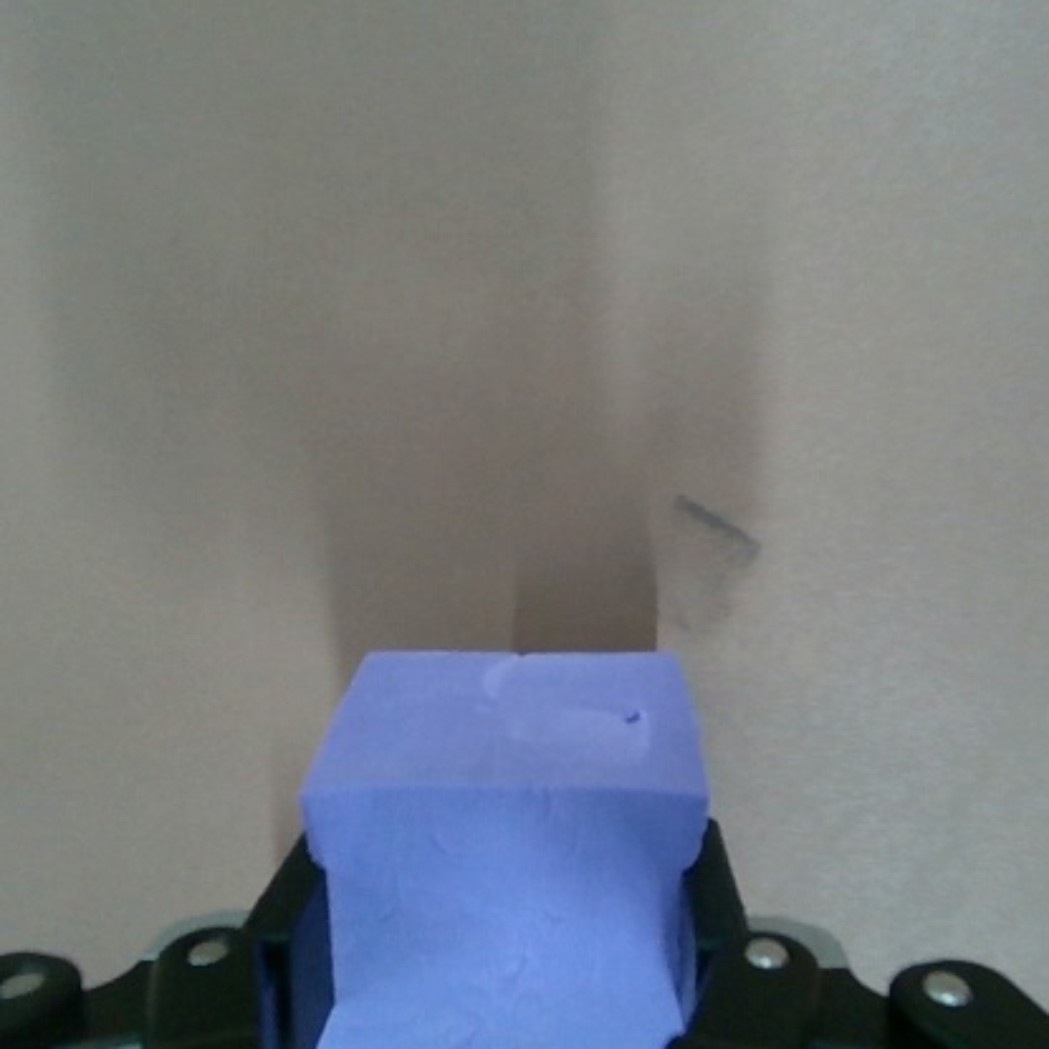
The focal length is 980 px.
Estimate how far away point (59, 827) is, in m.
0.23
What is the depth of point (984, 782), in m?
0.20
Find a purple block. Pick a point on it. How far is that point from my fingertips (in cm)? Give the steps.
Where the fingertips would meet: pixel (512, 904), depth ~ 16.4 cm
Purple block: pixel (506, 807), depth ~ 13.3 cm
Forward = object depth - fingertip depth = 13.3 - 16.4 = -3.1 cm
Right of the fingertips ~ 0.1 cm
Down from the fingertips ~ -2.5 cm
Total distance = sqrt(forward**2 + right**2 + down**2) = sqrt((-3.1)**2 + 0.1**2 + (-2.5)**2) = 4.0 cm
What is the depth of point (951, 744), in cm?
20.3
